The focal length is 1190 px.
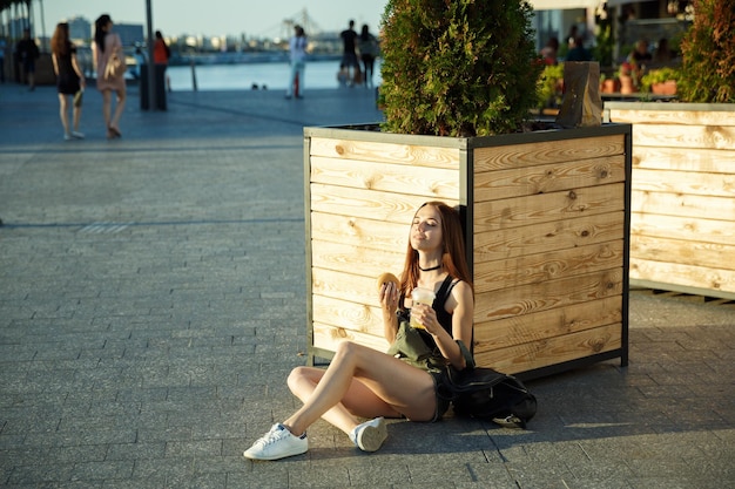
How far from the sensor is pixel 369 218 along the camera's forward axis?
5738 millimetres

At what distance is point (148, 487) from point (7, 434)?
3.23 ft

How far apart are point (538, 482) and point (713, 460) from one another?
2.45 ft

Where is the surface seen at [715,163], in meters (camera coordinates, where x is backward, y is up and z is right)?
(-7.37, 0.50, 2.15)

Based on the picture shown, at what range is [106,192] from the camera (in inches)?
510

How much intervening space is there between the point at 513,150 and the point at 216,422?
1806 millimetres

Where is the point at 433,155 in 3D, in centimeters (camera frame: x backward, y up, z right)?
(-539, 40, 30)

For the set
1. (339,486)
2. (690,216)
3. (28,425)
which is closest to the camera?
(339,486)

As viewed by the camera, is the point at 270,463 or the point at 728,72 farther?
the point at 728,72

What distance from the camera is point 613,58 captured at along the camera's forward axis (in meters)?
24.8

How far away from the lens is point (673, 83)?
1409 centimetres

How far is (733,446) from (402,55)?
2.29m

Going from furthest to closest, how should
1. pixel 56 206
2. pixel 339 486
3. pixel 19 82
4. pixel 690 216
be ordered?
pixel 19 82 > pixel 56 206 > pixel 690 216 > pixel 339 486

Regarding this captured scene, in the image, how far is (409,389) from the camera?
4.97 metres

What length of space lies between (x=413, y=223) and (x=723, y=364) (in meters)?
1.96

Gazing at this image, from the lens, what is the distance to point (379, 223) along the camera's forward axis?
5.69m

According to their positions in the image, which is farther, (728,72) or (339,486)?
(728,72)

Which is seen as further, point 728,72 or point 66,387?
point 728,72

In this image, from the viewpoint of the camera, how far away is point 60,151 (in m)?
17.4

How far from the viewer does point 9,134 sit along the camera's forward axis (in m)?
21.1

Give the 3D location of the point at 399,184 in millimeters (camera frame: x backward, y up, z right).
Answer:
(-5582, 280, 151)

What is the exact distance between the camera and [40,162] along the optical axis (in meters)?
16.0

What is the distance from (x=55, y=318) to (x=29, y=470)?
2.70 meters
